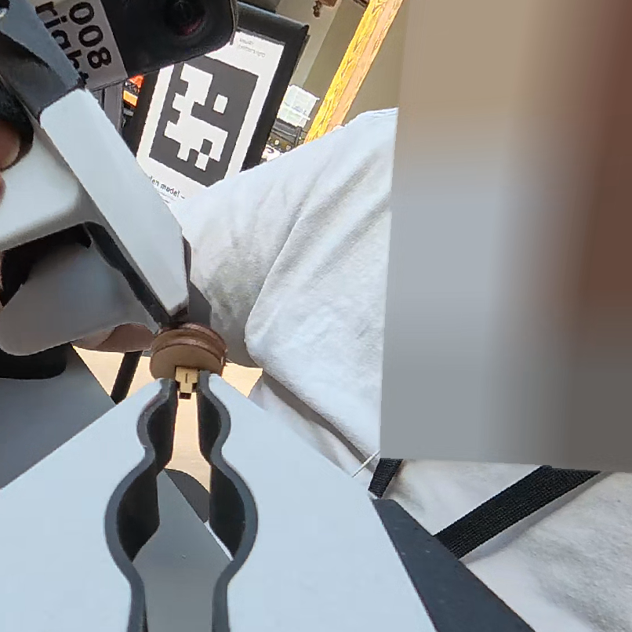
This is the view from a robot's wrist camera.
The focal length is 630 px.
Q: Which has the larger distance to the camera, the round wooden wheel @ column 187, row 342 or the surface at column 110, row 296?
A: surface at column 110, row 296
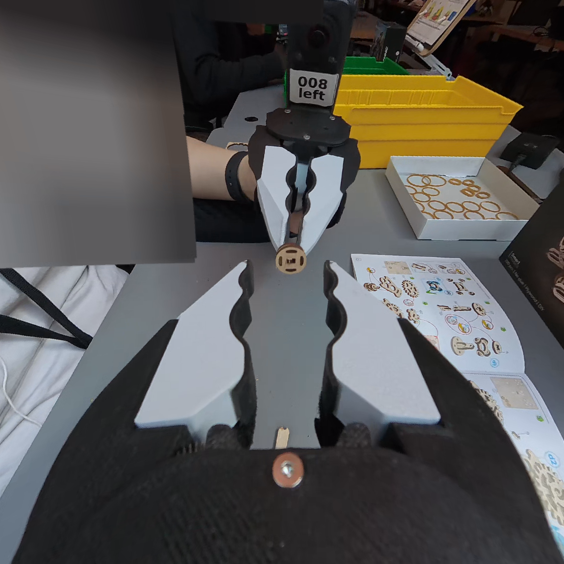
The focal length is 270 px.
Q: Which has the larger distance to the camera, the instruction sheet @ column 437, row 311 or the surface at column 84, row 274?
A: surface at column 84, row 274
